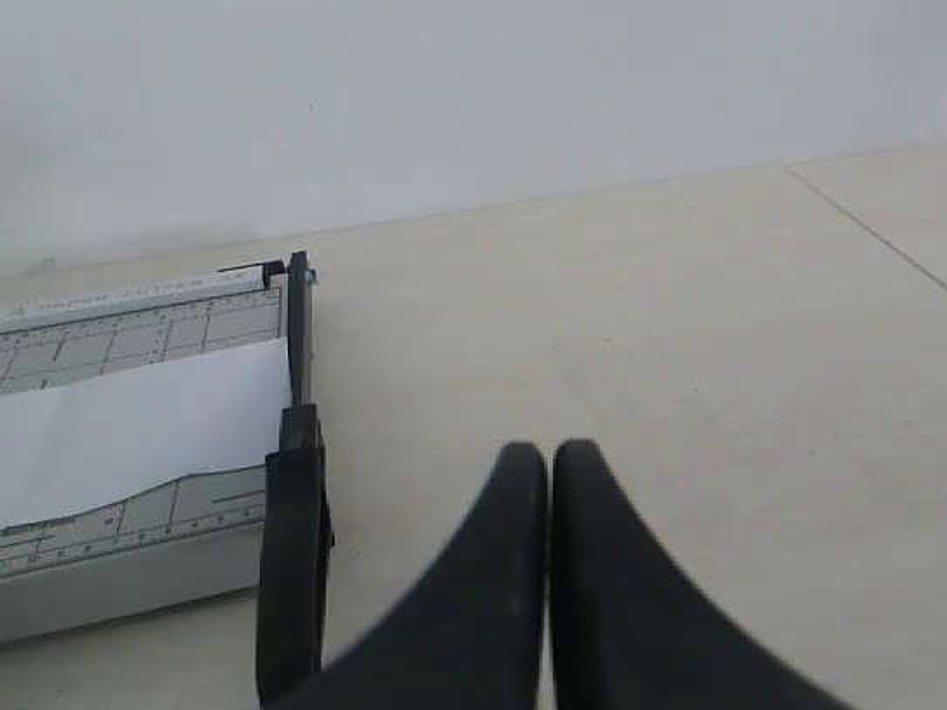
<question>Does the end effector have to travel left to line up with the paper @ (x=91, y=443)? Return a boolean.</question>
<answer>True</answer>
<question>How far is the paper @ (x=91, y=443) in front of your fingers, counting only the gripper's forward direction (cm)? Leave out the unit.</question>
<answer>25.9</answer>
